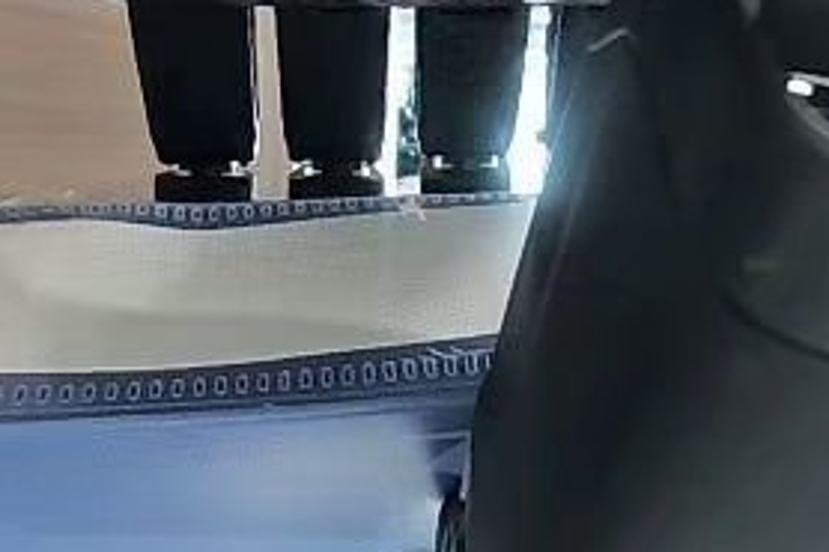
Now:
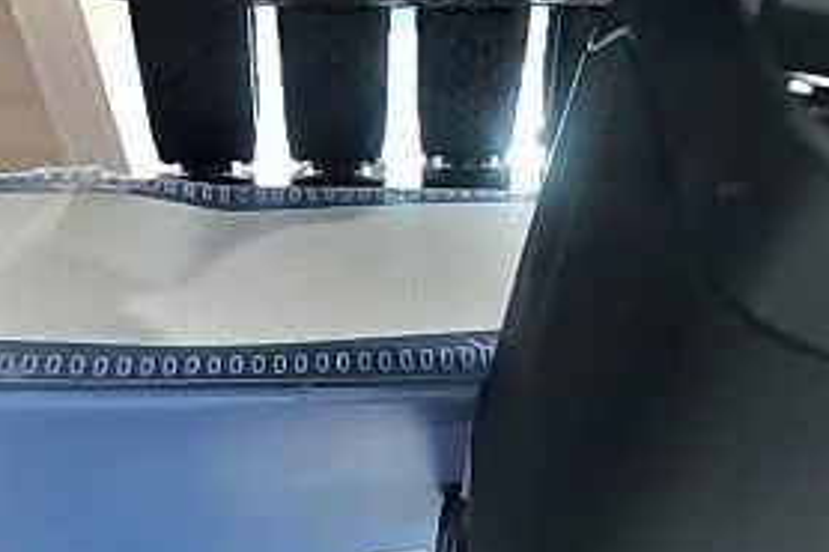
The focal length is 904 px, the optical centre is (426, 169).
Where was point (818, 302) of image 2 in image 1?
on the gripper
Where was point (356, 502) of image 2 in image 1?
moved
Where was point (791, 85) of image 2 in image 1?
on the gripper
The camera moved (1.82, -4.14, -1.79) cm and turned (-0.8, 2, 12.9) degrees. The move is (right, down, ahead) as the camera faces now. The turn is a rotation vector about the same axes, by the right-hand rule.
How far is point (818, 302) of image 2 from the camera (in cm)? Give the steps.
Match in image 1: it moves with the camera, so can't triangulate
Depth ≈ 5.2 cm
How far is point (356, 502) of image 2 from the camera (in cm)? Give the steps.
Match in image 1: it moved, so can't triangulate
Depth ≈ 10.5 cm
